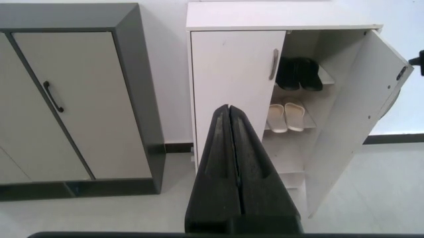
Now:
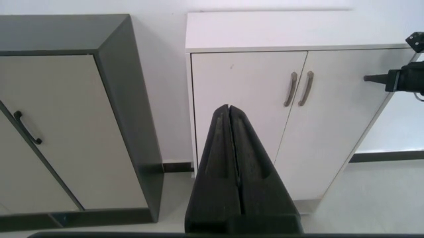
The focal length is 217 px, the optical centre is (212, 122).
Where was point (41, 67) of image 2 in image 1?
[69, 42]
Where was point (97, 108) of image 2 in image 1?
[112, 80]
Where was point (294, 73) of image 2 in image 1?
[276, 50]
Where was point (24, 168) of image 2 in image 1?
[46, 136]
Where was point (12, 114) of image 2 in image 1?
[41, 83]
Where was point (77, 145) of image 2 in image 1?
[93, 114]
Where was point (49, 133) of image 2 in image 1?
[70, 103]
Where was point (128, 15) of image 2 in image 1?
[137, 4]
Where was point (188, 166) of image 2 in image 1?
[188, 148]
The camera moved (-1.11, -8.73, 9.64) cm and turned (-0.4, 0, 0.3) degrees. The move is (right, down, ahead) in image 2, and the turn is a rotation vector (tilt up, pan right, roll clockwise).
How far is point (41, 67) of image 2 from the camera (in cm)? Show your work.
Same point in image 1: (69, 42)
Lens distortion: small
With the camera's turn undone = (69, 42) rotated by (0.4, 0, -0.3) degrees = (68, 41)
Parallax in x = 68 - 41 = 27 px
Pixels from centre = 68 - 212 = -144 px
Depth = (focal length · move right - pixels from centre · move ahead) / parallax = (217 · (-1.11) - (-144) · 9.64) / 27 = (-240.87 - (-1388.16)) / 27 = 1147.29 / 27 = 42.5 cm
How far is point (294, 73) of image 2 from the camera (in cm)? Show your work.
Same point in image 1: (276, 50)
Lens distortion: small
With the camera's turn undone = (276, 50) rotated by (0.4, 0, -0.3) degrees = (276, 48)
Parallax in y = 48 - 73 = -25 px
Pixels from centre = 48 - 122 = -74 px
Depth = (focal length · move down - pixels from centre · move ahead) / parallax = (217 · (-8.73) - (-74) · 9.64) / (-25) = (-1894.41 - (-713.36)) / (-25) = -1181.05 / (-25) = 47.2 cm
